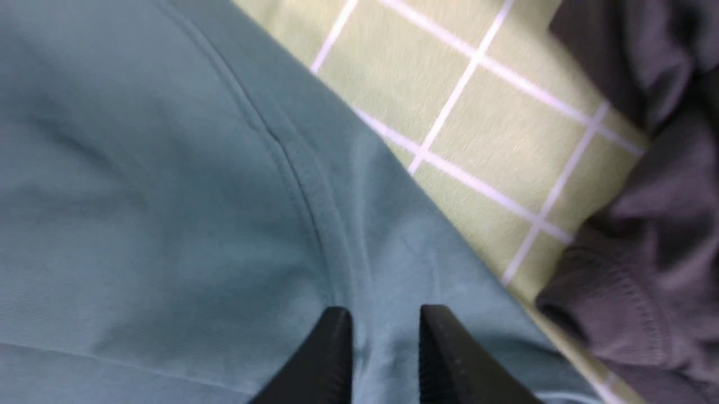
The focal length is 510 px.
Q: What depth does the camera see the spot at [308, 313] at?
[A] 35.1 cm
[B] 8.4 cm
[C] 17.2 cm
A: C
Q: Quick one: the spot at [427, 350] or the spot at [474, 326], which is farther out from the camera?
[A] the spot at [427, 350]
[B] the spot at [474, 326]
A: B
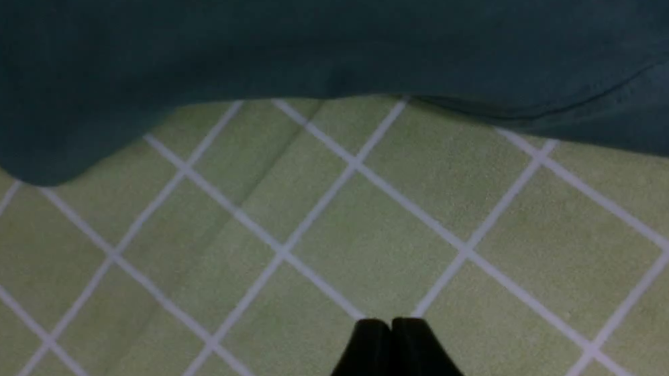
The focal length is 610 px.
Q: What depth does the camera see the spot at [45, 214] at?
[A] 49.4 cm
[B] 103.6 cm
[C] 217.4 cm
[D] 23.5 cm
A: D
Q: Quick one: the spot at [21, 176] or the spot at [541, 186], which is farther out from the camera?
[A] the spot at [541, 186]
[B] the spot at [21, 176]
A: B
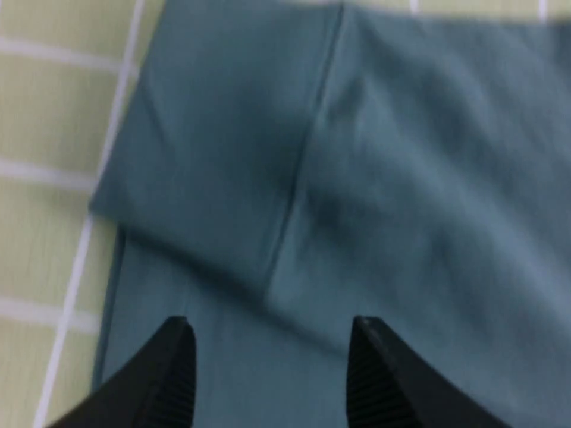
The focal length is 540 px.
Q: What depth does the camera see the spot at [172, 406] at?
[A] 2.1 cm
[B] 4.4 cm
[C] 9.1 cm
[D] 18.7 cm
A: C
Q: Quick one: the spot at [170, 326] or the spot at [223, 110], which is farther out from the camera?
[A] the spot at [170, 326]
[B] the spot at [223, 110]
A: B
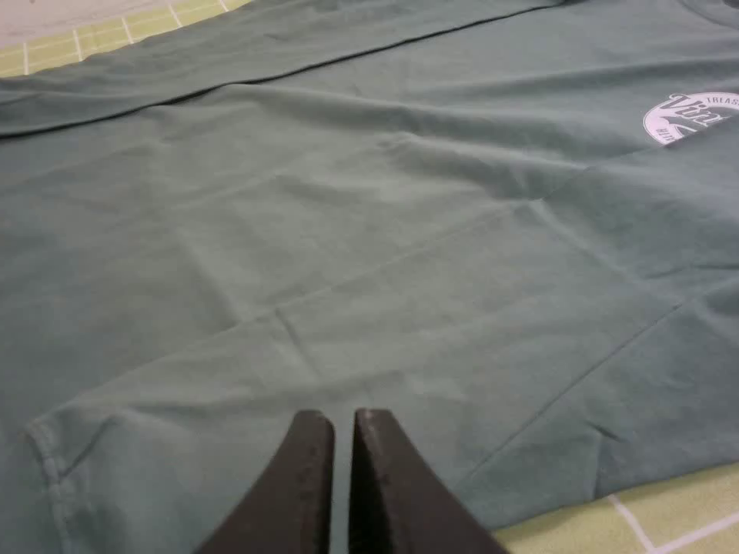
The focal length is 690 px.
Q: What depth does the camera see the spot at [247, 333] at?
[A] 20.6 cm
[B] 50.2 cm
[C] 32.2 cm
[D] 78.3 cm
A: C
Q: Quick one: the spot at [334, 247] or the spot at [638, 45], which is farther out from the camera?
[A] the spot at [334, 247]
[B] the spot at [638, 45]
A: B
